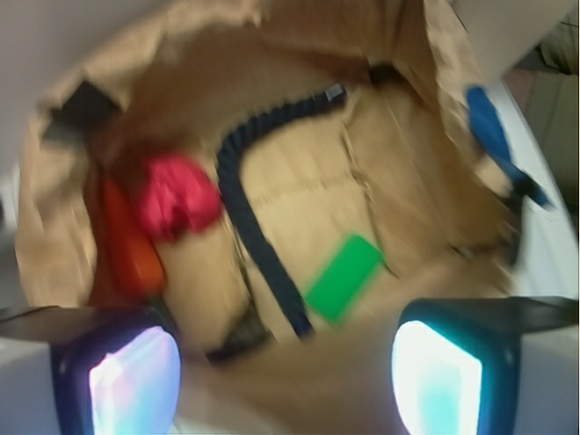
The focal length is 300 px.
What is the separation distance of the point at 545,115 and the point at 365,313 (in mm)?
374

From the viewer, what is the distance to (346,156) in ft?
0.782

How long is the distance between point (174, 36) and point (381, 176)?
172 mm

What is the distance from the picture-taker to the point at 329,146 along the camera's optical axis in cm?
24.0

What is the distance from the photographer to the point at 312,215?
0.231m

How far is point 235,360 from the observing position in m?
0.207

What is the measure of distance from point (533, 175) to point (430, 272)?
13.8 centimetres

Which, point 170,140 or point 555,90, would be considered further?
point 555,90

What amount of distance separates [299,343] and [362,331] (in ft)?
0.149

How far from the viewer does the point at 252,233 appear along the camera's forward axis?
0.219 m

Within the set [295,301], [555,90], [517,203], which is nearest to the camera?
[517,203]

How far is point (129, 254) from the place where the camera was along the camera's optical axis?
205mm

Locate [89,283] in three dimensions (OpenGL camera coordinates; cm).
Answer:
(-8.3, -2.7, -12.9)

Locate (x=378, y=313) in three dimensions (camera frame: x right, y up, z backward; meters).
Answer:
(0.074, -0.066, -0.213)

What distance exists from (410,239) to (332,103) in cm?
12.4

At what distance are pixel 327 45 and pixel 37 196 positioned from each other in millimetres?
200

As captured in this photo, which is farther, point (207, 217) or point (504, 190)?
point (207, 217)

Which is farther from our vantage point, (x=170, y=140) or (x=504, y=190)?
(x=170, y=140)

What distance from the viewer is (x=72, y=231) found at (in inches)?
5.39

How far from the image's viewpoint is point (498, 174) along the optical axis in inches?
4.89

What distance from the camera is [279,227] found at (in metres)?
0.229

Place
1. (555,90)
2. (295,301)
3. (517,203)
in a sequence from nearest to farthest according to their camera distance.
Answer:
(517,203), (295,301), (555,90)

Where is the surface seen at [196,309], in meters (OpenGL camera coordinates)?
(-0.058, -0.064, -0.216)
